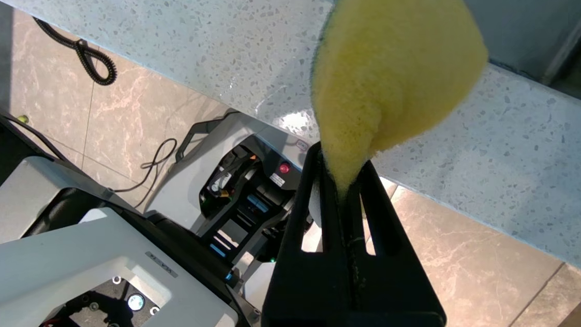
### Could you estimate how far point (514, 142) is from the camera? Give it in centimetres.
21.7 cm

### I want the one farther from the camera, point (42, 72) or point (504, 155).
Point (42, 72)

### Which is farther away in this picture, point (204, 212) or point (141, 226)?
Point (204, 212)

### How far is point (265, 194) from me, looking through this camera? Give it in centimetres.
101.0 cm

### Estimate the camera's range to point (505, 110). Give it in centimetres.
21.4 cm

